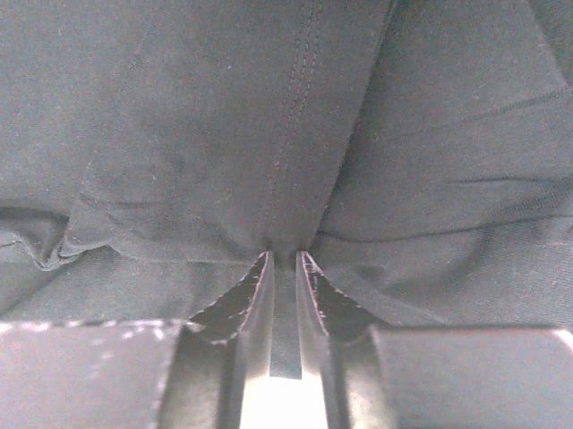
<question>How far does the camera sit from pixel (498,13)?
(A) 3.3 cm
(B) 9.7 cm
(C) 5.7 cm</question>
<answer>(B)</answer>
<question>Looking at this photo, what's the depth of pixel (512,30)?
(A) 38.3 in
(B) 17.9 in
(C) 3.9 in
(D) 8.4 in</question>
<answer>(C)</answer>
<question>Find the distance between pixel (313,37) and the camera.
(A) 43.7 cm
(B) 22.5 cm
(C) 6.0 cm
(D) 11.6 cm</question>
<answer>(D)</answer>
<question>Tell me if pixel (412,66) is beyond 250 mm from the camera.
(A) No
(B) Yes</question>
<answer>(A)</answer>
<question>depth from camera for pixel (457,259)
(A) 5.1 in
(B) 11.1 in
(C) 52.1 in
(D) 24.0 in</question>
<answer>(A)</answer>
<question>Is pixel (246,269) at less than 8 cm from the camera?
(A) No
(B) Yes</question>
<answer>(A)</answer>
